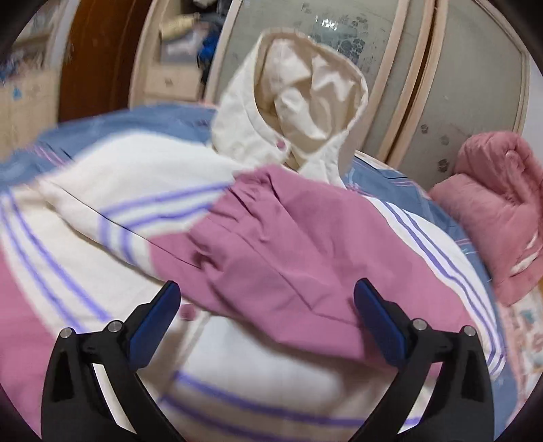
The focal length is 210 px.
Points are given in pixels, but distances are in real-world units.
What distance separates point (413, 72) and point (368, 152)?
52.1cm

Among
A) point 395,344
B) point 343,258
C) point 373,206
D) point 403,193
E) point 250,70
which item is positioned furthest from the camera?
point 403,193

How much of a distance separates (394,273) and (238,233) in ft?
0.36

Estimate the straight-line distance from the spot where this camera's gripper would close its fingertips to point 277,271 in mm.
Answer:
14

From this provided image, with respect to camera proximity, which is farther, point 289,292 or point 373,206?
point 373,206

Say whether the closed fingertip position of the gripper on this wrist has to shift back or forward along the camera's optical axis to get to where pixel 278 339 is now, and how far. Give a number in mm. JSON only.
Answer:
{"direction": "back", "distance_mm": 25}

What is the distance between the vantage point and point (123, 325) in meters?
0.06

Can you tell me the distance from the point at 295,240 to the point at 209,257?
0.187 feet

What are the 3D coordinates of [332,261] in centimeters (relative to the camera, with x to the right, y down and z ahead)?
(4.4, 2.6, 13.5)

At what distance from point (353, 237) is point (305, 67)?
12.95 inches

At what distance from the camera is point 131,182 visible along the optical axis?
0.16 metres

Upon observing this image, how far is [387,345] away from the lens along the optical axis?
0.222 feet

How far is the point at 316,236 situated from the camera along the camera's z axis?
146 mm

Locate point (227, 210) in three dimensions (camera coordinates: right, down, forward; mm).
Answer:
(-27, -8, 138)

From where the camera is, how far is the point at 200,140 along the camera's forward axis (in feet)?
1.21

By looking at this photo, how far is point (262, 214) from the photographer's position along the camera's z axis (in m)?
0.14

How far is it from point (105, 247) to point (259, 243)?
0.13m

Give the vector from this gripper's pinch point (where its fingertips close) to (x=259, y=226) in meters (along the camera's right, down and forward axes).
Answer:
(-0.007, -0.034, 0.005)

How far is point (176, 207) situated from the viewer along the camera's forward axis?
16.9 cm

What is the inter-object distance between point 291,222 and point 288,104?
0.899 feet

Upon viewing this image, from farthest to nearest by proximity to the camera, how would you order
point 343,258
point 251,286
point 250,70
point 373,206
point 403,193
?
point 403,193 → point 250,70 → point 373,206 → point 343,258 → point 251,286

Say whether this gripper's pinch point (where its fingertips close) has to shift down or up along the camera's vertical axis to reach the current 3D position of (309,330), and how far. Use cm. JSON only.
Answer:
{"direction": "down", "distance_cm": 2.4}

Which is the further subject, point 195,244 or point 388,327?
point 195,244

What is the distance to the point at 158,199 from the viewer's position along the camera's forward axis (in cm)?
16.7

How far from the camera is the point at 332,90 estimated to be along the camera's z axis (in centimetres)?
28.6

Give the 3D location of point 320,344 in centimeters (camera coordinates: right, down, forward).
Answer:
(2.9, 6.9, 10.0)
